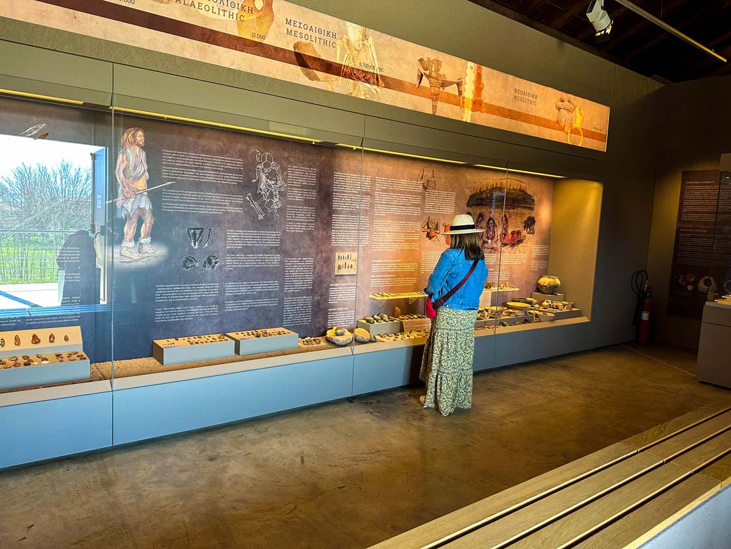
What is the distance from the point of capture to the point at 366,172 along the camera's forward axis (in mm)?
5910

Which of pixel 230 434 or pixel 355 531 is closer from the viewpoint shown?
pixel 355 531

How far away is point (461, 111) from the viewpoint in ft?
21.3

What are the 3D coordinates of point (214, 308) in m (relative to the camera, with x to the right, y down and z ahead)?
(-1.52, 0.34, 5.11)

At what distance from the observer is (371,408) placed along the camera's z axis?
554 centimetres

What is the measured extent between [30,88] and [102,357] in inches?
84.4

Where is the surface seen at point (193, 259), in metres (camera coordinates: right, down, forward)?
(-1.65, -0.14, 4.88)

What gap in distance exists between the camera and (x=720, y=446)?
2.53 meters

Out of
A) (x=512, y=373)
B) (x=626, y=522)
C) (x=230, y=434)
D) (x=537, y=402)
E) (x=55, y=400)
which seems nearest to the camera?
(x=626, y=522)

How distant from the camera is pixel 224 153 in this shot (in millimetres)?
4945

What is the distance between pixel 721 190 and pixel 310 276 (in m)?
6.01

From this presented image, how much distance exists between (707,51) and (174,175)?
29.0 feet

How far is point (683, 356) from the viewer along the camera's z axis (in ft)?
28.8

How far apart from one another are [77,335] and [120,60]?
225 cm

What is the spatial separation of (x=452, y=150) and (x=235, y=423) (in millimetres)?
4084

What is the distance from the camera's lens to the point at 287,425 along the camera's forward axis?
498 centimetres

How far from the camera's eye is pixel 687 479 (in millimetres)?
2100

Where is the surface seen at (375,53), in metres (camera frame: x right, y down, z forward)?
(0.11, -2.41, 5.54)

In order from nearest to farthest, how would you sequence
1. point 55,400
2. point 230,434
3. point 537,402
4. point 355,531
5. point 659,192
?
point 355,531, point 55,400, point 230,434, point 537,402, point 659,192

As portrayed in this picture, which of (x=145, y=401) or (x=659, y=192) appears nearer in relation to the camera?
(x=145, y=401)

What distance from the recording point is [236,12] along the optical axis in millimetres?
4531

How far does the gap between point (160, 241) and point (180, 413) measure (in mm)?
1561

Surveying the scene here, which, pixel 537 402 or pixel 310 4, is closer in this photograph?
pixel 310 4
